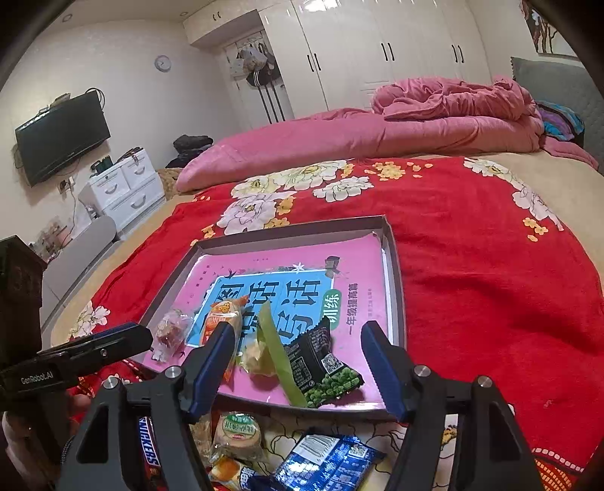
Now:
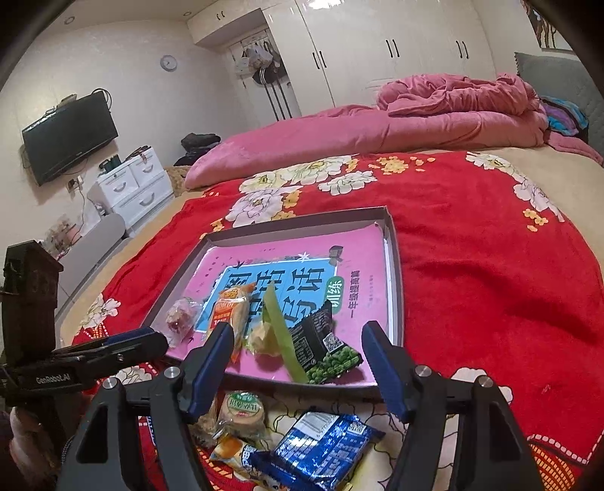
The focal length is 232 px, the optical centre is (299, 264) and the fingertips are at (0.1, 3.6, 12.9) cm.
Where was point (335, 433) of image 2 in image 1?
[336, 457]
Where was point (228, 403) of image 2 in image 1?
[223, 425]
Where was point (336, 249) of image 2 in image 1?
[333, 259]
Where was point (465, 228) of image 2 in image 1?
[466, 237]
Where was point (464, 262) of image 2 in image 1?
[467, 275]
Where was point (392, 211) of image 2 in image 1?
[390, 220]
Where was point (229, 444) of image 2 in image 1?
[226, 466]
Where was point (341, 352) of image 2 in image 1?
[340, 374]
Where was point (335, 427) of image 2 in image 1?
[336, 450]
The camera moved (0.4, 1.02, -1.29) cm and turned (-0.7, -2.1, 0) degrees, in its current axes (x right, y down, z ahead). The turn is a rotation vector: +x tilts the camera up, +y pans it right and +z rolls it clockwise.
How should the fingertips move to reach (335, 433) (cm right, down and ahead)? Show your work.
Same point in image 1: (336, 457)
Lens distortion: too large to triangulate
Estimated depth ~ 12.1 cm
Right of the camera ~ 2.4 cm
Down from the camera ~ 11.0 cm
Offset = (right, down, depth) - fingertips = (2.4, 11.0, 12.1) - (0.1, 3.6, 12.9) = (2.3, 7.4, -0.8) cm
If I closed now, would that point be between the fingertips? no
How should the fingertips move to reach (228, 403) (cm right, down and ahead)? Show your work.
Same point in image 1: (223, 425)
Lens distortion: too large to triangulate
Estimated depth ~ 15.4 cm
Right of the camera ~ -5.6 cm
Down from the camera ~ 11.0 cm
Offset = (right, down, depth) - fingertips = (-5.6, 11.0, 15.4) - (0.1, 3.6, 12.9) = (-5.7, 7.4, 2.5) cm
If I closed now, would that point be between the fingertips? no
